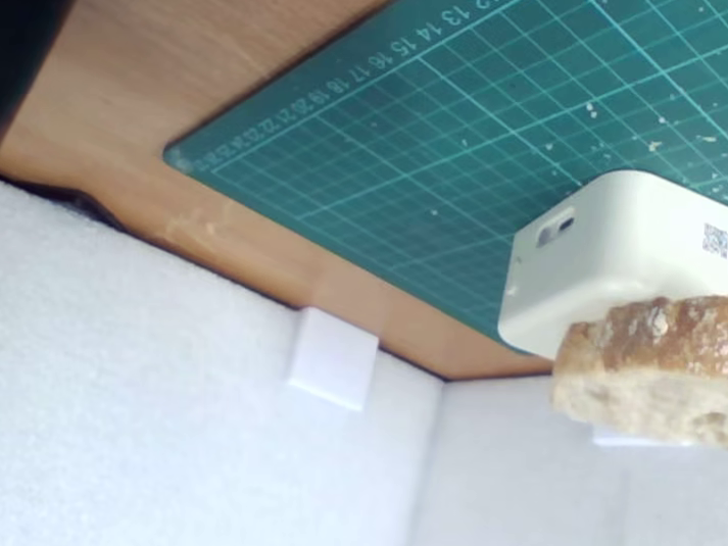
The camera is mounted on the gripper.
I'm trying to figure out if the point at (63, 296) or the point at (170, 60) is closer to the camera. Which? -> the point at (170, 60)
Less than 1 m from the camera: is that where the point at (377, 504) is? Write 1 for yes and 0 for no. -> 1
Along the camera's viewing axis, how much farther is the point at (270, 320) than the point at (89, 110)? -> 0.203 m
